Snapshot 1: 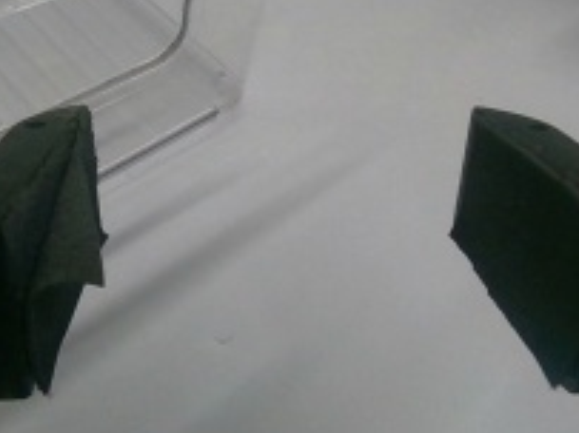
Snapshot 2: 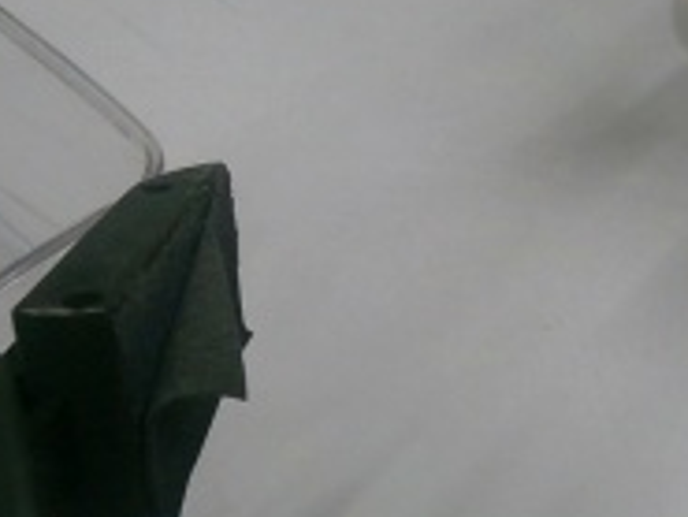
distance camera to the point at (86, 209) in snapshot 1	0.10 m
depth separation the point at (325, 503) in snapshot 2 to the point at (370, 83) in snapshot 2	0.09 m
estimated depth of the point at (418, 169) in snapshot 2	0.24 m
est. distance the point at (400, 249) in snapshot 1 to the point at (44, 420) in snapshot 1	0.10 m
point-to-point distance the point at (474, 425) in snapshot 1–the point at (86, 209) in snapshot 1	0.11 m
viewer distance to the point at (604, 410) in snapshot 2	0.19 m
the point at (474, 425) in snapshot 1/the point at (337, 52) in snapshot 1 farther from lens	the point at (337, 52) in snapshot 1
